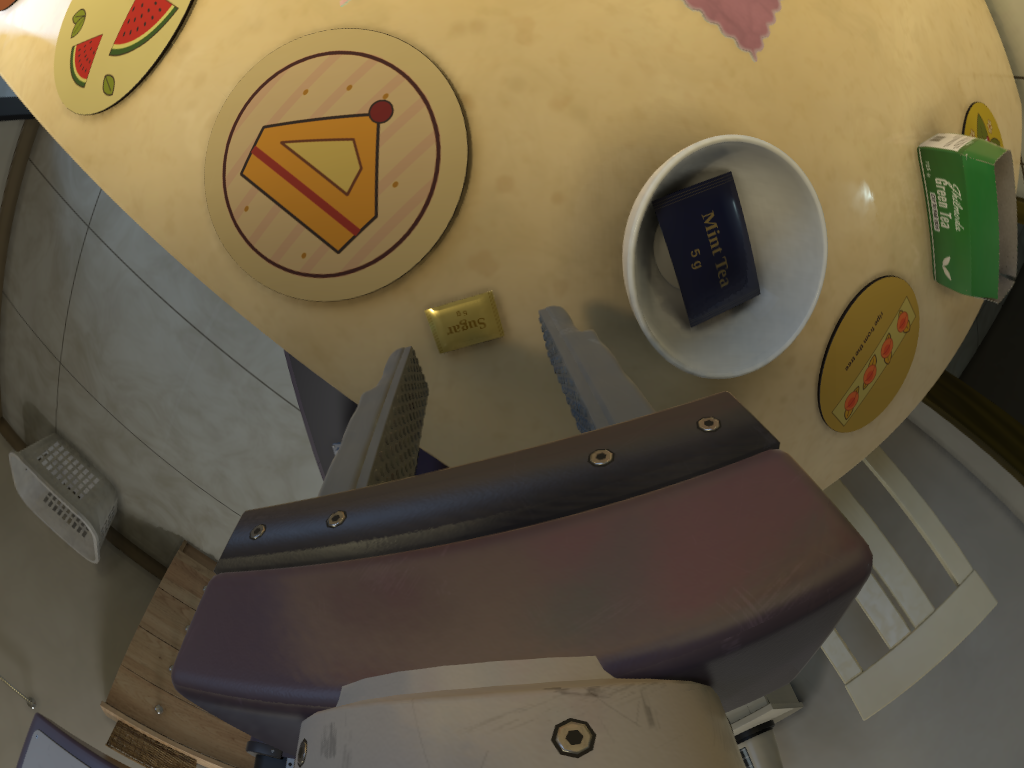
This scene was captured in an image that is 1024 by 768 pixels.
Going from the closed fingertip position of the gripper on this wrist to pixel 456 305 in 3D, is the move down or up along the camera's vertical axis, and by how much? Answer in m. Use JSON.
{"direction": "up", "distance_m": 0.029}

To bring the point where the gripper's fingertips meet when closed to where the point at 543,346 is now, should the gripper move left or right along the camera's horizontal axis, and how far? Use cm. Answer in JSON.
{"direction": "right", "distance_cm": 3.3}

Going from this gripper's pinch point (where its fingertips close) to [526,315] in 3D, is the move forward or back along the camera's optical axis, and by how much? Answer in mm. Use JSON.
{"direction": "forward", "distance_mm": 52}

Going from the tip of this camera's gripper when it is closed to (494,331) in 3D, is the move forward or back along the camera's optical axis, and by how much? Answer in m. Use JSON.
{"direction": "forward", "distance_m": 0.051}

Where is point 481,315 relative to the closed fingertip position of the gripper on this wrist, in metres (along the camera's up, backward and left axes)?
(0.024, -0.046, 0.004)

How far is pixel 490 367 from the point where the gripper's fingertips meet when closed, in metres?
0.066

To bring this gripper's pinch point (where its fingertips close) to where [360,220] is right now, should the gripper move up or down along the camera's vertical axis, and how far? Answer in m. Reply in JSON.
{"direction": "up", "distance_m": 0.073}

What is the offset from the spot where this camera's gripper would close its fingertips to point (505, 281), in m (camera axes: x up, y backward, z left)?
(0.043, -0.042, -0.010)

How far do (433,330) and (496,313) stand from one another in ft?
0.123

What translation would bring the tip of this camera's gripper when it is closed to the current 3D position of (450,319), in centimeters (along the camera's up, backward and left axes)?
(2.2, -4.5, 2.1)

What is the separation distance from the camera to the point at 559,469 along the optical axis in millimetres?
69

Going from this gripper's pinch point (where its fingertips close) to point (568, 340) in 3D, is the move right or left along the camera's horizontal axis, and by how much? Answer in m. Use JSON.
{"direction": "right", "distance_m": 0.033}

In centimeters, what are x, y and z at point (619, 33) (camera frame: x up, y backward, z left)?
(19.2, -16.4, -5.9)

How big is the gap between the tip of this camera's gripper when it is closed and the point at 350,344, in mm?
98

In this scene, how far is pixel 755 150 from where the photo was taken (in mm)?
153

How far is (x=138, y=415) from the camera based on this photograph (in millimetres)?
1029

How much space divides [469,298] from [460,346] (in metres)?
0.029

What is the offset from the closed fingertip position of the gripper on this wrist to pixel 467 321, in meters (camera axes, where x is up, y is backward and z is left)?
(0.021, -0.047, 0.012)

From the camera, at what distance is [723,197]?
7.19 inches

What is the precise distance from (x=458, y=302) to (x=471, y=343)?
0.085 ft
